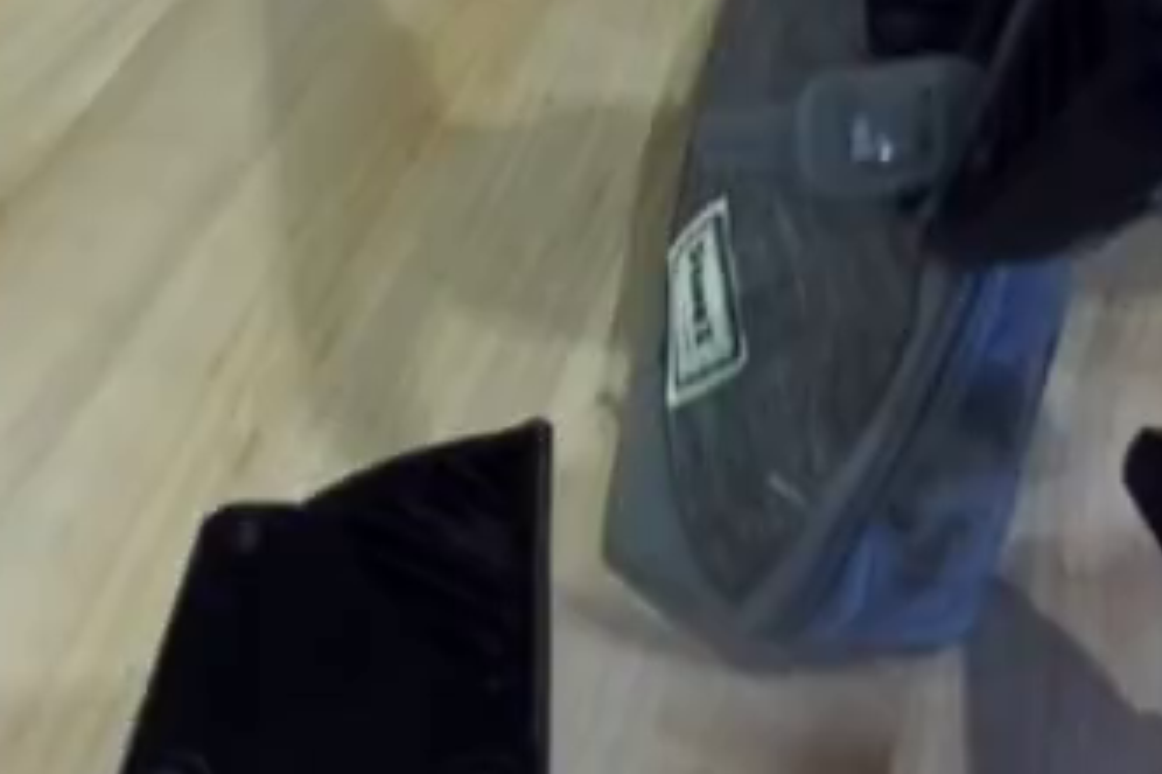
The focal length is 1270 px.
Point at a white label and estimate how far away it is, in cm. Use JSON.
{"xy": [698, 299], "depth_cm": 23.7}
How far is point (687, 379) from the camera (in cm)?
23.8
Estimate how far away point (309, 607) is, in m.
0.14
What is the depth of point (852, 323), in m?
0.20
